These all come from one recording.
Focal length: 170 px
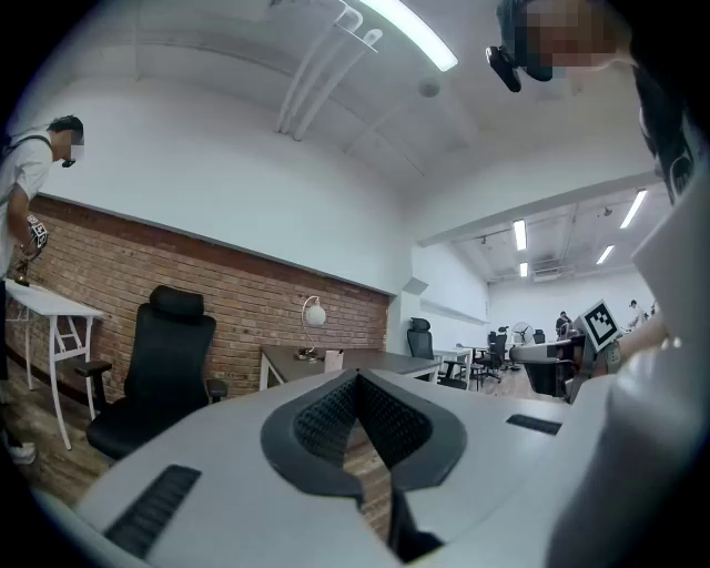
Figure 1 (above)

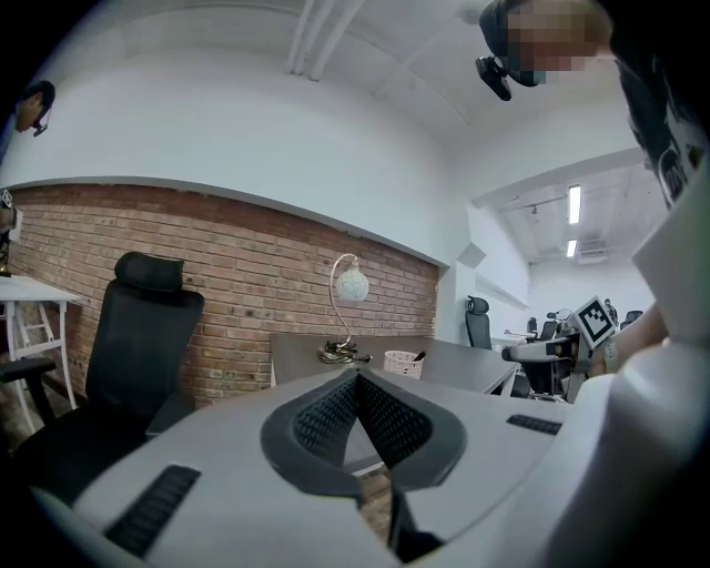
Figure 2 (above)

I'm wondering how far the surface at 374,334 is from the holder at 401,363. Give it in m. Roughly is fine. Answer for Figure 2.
Taking depth into account, the holder at 401,363 and the surface at 374,334 are 0.9 m apart.
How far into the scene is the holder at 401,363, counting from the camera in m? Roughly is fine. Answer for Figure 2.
The distance from the camera to the holder at 401,363 is 0.3 m.
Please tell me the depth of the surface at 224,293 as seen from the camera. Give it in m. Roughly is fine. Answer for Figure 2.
In camera coordinates, the surface at 224,293 has a depth of 0.7 m.
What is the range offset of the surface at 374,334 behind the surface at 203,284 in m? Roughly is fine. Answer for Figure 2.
The surface at 374,334 is more remote from the camera than the surface at 203,284 by 0.5 m.
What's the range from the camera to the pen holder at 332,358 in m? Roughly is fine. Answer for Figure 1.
The depth at the pen holder at 332,358 is 0.7 m.
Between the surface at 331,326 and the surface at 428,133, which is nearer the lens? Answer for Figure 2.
In the comparison between the surface at 428,133 and the surface at 331,326, the closer to the camera is the surface at 331,326.
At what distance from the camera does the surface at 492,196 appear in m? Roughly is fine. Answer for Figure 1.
From where the picture was taken, the surface at 492,196 is about 1.4 m away.
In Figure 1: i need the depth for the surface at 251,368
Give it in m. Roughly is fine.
The z-distance from the camera to the surface at 251,368 is 1.1 m.
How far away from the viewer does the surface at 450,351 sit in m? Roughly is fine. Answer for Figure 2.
The photo places the surface at 450,351 at a depth of 0.9 m.
